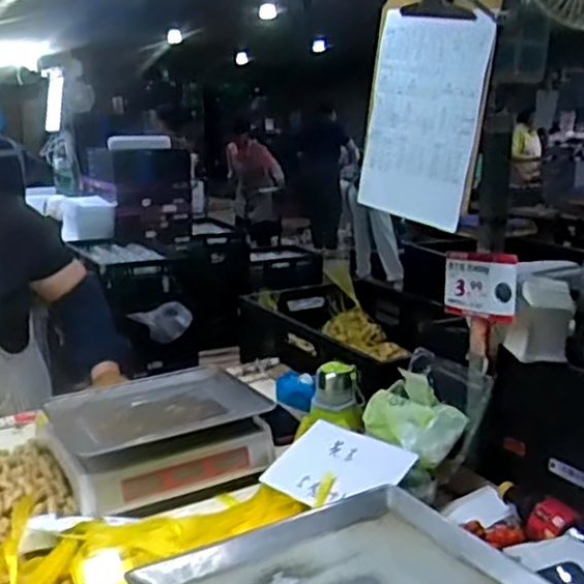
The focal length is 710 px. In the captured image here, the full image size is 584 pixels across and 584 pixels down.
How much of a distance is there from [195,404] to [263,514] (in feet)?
0.808

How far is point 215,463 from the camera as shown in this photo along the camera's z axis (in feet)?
3.537

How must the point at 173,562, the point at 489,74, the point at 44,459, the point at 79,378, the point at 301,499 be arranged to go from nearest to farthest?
the point at 173,562 → the point at 489,74 → the point at 301,499 → the point at 44,459 → the point at 79,378

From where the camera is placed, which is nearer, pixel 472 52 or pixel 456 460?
pixel 472 52

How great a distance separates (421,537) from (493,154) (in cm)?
53.6

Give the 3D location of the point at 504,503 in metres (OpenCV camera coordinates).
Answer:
(0.286, 0.285, 0.969)

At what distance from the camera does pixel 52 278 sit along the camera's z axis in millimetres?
1405

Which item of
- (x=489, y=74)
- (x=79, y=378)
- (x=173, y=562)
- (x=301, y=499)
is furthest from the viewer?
(x=79, y=378)

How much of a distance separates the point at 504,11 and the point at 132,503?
825 mm

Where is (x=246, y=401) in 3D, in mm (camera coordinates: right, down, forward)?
(-73, 176, 1149)

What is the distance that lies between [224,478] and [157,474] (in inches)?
4.25

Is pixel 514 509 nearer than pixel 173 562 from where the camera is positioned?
No

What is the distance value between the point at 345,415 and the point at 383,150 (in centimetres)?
45.0

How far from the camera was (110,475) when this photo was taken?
1.005 meters

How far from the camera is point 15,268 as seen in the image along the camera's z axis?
137.3 centimetres

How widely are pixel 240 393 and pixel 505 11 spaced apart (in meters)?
0.688

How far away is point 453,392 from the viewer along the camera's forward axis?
1.115 meters

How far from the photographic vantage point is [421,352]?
117.0 centimetres

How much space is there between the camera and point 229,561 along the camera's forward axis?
29.22 inches

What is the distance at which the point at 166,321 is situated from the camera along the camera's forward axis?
9.376ft

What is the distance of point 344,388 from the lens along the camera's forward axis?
1216 millimetres

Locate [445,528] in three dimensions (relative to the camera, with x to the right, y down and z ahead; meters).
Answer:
(0.168, 0.259, 0.788)

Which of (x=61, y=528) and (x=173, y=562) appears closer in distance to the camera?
(x=173, y=562)
